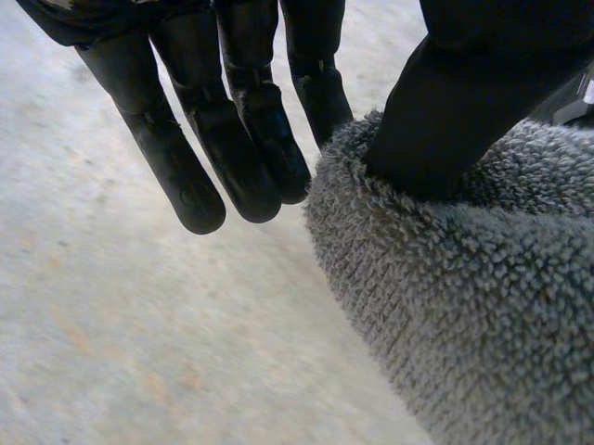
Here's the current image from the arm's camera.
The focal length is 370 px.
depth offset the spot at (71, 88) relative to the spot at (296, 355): 13.2 centimeters
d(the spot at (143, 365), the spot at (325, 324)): 32.2 centimeters
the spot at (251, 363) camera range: 63.3 centimeters
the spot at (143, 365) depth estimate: 61.1 centimeters
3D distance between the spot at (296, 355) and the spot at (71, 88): 73.0 centimeters
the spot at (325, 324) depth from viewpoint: 67.2 centimeters
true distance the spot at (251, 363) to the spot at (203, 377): 8.4 centimeters
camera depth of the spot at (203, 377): 61.6 centimeters
